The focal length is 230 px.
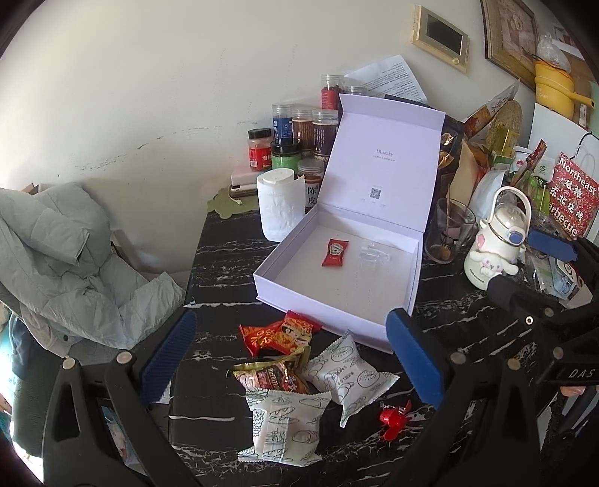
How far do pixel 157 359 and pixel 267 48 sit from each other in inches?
25.11

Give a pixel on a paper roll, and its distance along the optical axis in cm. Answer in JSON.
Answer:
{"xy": [280, 209], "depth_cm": 41.7}

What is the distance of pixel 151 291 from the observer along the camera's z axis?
24.63 inches

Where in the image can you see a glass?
(449,233)

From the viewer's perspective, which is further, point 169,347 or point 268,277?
point 268,277

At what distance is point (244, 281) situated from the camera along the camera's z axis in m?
0.39

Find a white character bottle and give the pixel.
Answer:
[493,242]

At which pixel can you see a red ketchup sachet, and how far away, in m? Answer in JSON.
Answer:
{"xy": [335, 253], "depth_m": 0.415}

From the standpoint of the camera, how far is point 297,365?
0.764 feet

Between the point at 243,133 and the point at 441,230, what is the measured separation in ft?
1.73

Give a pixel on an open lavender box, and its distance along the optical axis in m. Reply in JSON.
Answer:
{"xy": [285, 277], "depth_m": 0.386}

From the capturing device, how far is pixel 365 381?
0.20 m

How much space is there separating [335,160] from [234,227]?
0.27 metres

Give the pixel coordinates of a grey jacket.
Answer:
(56, 254)

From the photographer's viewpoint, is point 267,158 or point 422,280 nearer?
point 422,280

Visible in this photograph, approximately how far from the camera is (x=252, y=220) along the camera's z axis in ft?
1.73

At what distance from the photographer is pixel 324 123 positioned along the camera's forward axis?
45.0cm

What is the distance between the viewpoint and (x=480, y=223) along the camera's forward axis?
0.31 m

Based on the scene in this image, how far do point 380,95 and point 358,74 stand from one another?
82mm

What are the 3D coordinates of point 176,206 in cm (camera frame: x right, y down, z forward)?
(-37.5, -10.8, 67.2)

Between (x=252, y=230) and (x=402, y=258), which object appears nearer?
(x=402, y=258)

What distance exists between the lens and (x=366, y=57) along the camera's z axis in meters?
0.45

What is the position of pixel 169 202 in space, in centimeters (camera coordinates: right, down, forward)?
(-39.4, -12.0, 66.0)
